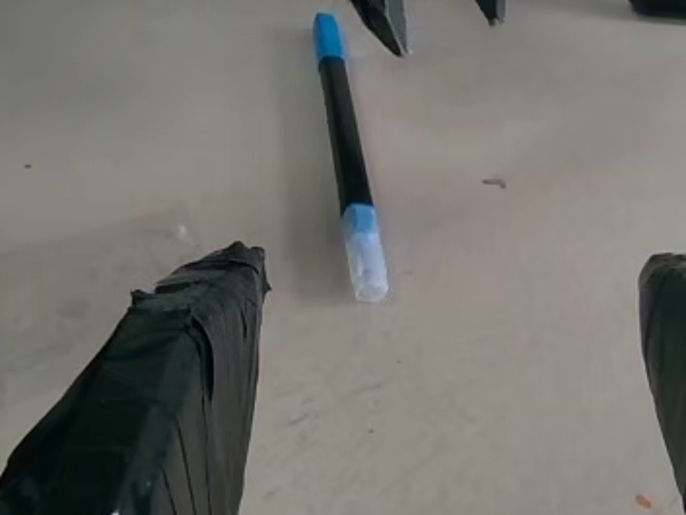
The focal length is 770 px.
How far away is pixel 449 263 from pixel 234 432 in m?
0.151

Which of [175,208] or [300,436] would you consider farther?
[175,208]

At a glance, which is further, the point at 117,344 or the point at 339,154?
the point at 339,154

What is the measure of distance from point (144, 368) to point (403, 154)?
0.648 ft

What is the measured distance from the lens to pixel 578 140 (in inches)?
10.22

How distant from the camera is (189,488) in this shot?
0.069m

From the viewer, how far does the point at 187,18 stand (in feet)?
1.032

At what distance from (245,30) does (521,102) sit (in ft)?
0.379

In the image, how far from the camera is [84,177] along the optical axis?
26.0 cm

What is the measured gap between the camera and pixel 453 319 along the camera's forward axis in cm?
21.7

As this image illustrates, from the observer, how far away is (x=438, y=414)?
0.652 feet

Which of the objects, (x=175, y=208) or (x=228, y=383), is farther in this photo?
(x=175, y=208)

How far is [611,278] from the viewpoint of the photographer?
8.77 inches

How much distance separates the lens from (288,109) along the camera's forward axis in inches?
10.85

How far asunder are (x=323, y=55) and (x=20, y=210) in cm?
12.1

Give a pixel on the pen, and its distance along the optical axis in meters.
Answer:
(343, 148), 0.252 meters

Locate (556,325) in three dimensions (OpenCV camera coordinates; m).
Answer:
(0.060, 0.019, 0.214)

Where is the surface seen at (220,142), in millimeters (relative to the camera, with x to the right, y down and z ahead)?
(-43, -40, 267)
